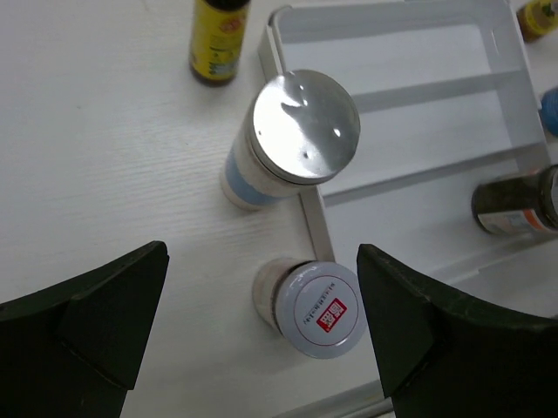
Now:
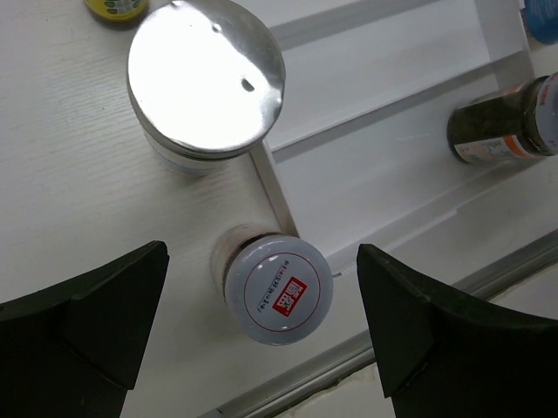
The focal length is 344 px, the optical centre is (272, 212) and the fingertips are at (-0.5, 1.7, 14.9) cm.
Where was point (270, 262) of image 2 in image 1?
[319, 282]
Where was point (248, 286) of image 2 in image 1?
[298, 299]
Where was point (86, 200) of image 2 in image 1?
[158, 216]
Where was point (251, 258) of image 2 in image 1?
[304, 276]
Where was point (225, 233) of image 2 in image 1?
[269, 263]
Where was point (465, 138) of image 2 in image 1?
[487, 208]
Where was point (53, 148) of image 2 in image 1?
[141, 169]
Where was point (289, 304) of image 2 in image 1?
[330, 321]
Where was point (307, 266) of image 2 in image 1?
[349, 290]
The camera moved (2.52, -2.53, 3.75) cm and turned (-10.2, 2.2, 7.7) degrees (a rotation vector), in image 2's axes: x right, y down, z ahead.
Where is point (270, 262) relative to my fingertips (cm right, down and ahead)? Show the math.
Match in image 1: (319, 282)
Lens distortion: small
Without the rotation = (319, 282) rotated by (10.2, -2.2, -7.7) degrees = (310, 214)
Parallax in y = 214 − 262 = -48 px
Pixels from centre = 214 − 212 = 2 px
Depth = (focal length × move down − pixels from centre × move ahead) / parallax = (344 × (-2.53) − 2 × 3.75) / (-48) = (-870.32 − 7.5) / (-48) = -877.82 / (-48) = 18.3 cm
Right of the camera = (x − centre x) × depth / focal length = (270 − 272) × 18.3 / 344 = -0.1 cm
Down from the camera = (y − centre y) × depth / focal length = (262 − 212) × 18.3 / 344 = 2.7 cm
From the fingertips = (right, down, depth) − fingertips = (-0.1, 2.7, 18.3) − (-0.5, 1.7, 14.9) = (0.4, 1.0, 3.4) cm
Between the fingers? no
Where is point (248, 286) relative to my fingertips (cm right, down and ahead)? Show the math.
Match in image 1: (298, 299)
Lens distortion: small
Without the rotation = (298, 299) rotated by (10.2, -2.2, -7.7) degrees = (291, 233)
Parallax in y = 233 − 286 = -53 px
Pixels from centre = 233 − 212 = 21 px
Depth = (focal length × move down − pixels from centre × move ahead) / parallax = (344 × (-2.53) − 21 × 3.75) / (-53) = (-870.32 − 78.75) / (-53) = -949.07 / (-53) = 17.9 cm
Right of the camera = (x − centre x) × depth / focal length = (248 − 272) × 17.9 / 344 = -1.2 cm
Down from the camera = (y − centre y) × depth / focal length = (286 − 212) × 17.9 / 344 = 3.9 cm
From the fingertips = (right, down, depth) − fingertips = (-1.2, 3.9, 17.9) − (-0.5, 1.7, 14.9) = (-0.7, 2.2, 3.0) cm
Between the fingers? no
